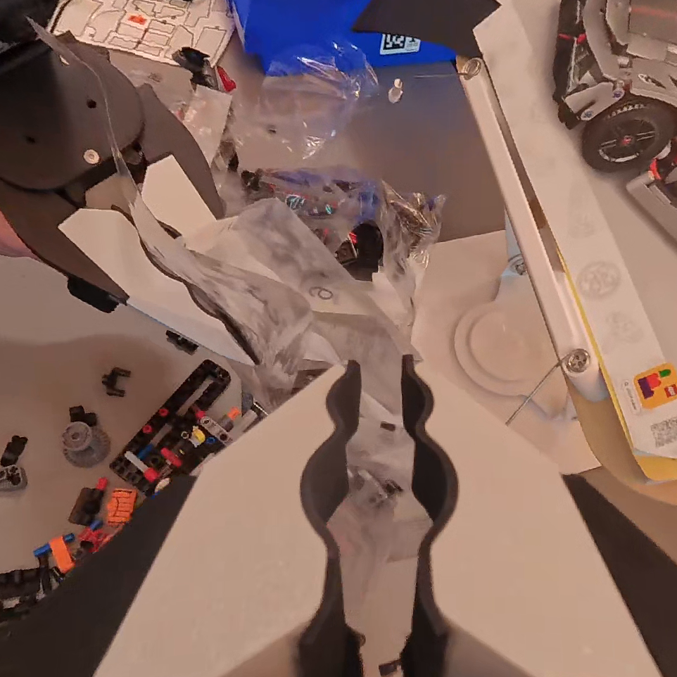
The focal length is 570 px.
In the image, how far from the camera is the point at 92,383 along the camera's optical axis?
42.6 cm

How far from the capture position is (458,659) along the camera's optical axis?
64mm

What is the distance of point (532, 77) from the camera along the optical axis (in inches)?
12.27

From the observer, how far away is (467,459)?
0.312 feet

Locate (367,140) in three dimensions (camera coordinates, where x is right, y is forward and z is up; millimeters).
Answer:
(32, 568, 180)

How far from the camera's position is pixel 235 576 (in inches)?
2.90

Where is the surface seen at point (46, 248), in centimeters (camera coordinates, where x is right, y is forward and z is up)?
(-12.4, 26.4, 3.6)

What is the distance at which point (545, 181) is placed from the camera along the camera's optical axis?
11.47 inches

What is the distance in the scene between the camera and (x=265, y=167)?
0.537 m

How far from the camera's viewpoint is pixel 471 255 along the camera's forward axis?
0.505 meters

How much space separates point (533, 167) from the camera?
0.975ft

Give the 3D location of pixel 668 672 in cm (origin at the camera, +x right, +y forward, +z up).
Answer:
(3.8, 5.7, -3.8)
